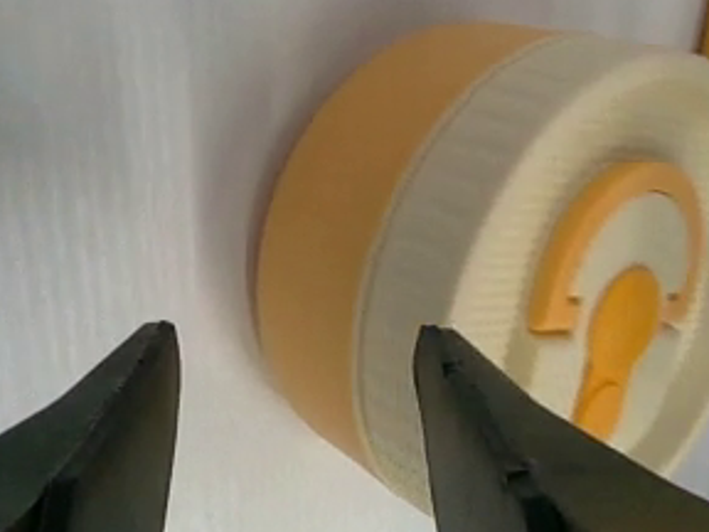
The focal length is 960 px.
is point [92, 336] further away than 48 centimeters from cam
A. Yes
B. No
B.
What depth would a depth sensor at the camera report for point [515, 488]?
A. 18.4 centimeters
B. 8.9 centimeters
B.
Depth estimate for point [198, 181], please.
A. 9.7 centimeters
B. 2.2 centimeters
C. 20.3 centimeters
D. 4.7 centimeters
C.
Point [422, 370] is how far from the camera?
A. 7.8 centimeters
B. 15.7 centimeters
B.
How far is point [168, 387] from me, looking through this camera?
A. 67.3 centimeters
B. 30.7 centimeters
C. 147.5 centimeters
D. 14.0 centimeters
D.
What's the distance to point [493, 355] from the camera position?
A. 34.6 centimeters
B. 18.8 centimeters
B.
